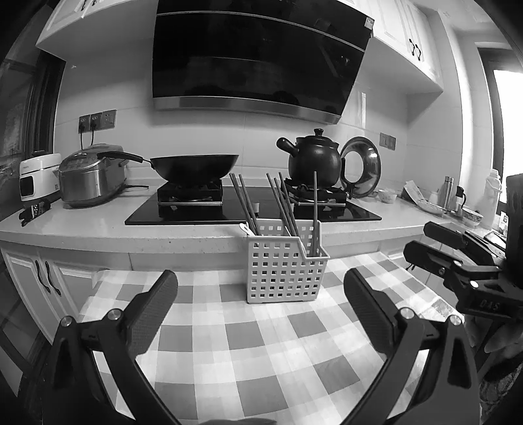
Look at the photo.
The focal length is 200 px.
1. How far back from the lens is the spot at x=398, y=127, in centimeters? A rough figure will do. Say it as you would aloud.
one hundred eleven centimetres
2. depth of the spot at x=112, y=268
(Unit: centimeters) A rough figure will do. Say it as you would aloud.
forty centimetres
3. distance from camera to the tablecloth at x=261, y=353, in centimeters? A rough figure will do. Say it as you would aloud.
twenty-five centimetres
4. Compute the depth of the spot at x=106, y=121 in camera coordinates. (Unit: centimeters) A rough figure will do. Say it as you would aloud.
seventy-one centimetres
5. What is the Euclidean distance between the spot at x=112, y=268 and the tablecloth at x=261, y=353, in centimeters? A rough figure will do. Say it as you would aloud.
forty-one centimetres
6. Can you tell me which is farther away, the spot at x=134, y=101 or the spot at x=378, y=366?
the spot at x=134, y=101
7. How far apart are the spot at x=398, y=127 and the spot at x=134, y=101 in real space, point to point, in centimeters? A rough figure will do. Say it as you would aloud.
one hundred sixty-seven centimetres
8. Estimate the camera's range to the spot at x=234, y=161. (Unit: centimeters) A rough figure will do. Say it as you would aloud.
sixty-five centimetres
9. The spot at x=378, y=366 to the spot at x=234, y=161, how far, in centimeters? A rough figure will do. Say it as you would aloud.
sixty-six centimetres
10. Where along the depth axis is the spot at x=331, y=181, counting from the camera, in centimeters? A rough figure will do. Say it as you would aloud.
seventy-one centimetres
